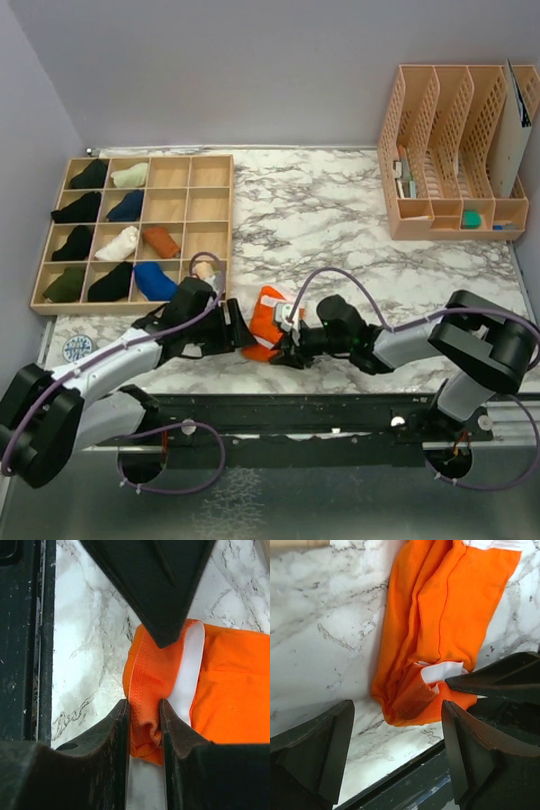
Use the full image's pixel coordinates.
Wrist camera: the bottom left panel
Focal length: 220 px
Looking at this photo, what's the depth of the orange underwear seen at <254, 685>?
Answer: 0.141 metres
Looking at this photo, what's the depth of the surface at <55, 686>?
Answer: 0.182 metres
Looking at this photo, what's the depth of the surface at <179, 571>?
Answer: 0.097 metres
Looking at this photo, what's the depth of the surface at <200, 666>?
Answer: 0.152 metres
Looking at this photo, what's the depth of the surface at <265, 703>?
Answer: 0.136 metres
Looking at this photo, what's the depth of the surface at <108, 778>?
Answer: 0.079 metres
